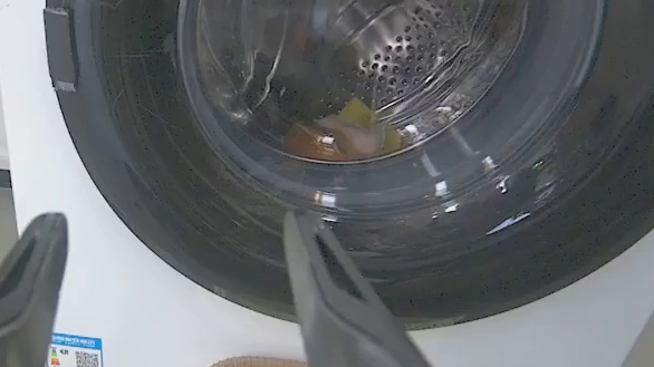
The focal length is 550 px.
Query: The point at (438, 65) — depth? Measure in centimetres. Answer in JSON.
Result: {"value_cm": 48.4}
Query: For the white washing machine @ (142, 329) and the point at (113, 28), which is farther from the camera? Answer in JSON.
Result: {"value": "white washing machine @ (142, 329)"}
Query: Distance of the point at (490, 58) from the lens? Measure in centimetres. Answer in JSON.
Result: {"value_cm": 48.1}
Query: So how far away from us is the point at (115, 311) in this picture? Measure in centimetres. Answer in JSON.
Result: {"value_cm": 54.2}
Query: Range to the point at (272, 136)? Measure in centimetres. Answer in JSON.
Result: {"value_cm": 50.4}
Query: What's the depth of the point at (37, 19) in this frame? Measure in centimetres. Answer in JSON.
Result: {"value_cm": 39.4}
